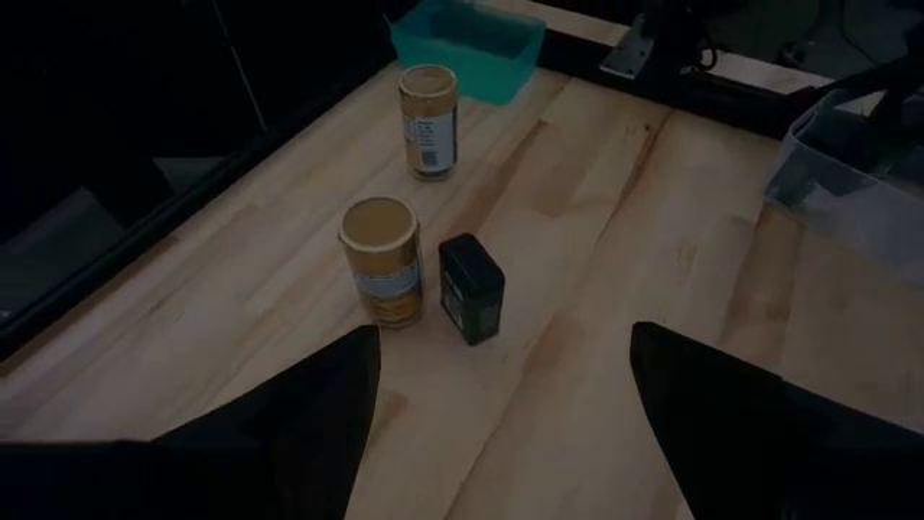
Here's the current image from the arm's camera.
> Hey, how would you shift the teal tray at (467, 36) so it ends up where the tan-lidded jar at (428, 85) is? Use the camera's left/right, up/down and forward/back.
Left 39 mm, down 170 mm, back 248 mm.
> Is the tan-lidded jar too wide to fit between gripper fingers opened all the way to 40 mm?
Yep.
